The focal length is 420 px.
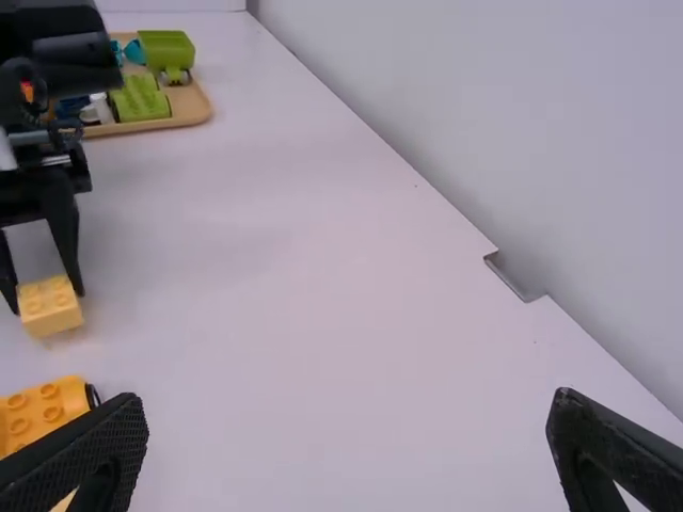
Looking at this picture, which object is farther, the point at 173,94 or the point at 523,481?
the point at 173,94

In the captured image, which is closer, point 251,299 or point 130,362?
point 130,362

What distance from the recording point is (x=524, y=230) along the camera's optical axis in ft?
1.44

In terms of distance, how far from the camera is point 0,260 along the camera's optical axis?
267 millimetres

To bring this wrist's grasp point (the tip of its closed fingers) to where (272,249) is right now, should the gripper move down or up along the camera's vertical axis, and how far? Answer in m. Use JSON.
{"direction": "up", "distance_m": 0.046}

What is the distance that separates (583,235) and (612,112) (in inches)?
4.27

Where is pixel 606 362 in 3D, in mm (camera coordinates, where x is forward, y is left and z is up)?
(364, -232, -89)

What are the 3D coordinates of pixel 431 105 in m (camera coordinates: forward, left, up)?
(0.506, -0.108, 0.189)

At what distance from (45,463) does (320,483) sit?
22.3 cm

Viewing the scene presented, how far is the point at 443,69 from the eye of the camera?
0.48m

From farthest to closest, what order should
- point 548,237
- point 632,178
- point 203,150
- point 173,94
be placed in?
point 173,94, point 203,150, point 548,237, point 632,178

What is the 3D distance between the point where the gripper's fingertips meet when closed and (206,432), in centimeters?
20.9

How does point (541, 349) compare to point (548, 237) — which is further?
point (548, 237)

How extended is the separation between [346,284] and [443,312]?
9.0 cm

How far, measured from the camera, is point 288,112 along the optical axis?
0.58 m

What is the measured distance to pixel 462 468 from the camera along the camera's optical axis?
0.914 ft

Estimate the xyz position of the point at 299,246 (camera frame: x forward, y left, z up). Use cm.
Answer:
(39.9, 4.1, 1.3)

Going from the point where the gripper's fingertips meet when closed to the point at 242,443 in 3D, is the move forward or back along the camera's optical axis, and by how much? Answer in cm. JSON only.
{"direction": "forward", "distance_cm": 17.2}

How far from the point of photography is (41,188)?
0.896 ft

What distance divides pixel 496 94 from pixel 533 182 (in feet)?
0.32

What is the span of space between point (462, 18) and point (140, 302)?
42.1 cm

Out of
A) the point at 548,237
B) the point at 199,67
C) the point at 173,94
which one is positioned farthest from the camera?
the point at 199,67

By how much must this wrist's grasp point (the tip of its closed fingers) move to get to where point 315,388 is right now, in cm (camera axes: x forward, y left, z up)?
(20.7, 2.0, -5.7)

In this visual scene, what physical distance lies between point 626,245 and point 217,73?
0.58 metres

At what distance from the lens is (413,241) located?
0.43 meters

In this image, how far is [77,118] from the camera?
450mm

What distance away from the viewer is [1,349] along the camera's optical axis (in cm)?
28.4
